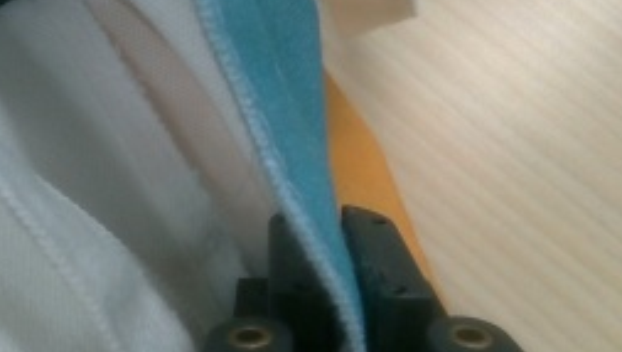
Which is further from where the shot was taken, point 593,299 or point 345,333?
point 593,299

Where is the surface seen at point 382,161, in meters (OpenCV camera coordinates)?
(0.025, -0.005, 0.191)

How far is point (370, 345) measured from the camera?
0.253ft

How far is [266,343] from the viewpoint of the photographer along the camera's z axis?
6.7 centimetres

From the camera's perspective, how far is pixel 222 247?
0.419 feet

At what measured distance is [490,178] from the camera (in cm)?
19.9

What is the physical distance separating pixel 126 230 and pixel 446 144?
12.6cm

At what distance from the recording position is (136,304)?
106 mm

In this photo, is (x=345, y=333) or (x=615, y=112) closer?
(x=345, y=333)

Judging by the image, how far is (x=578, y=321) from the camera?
17.6 centimetres

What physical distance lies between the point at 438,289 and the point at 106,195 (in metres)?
0.104

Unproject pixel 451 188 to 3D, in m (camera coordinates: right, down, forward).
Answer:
(0.049, 0.005, 0.192)

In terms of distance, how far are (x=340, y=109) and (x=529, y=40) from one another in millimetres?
105

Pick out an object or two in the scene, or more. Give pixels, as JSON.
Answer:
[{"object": "teal hem", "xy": [274, 70]}]

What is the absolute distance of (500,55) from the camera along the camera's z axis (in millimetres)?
237

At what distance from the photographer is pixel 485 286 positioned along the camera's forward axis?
17.5 centimetres

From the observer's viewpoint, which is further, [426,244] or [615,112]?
[615,112]

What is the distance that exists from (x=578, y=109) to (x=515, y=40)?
1.62 inches
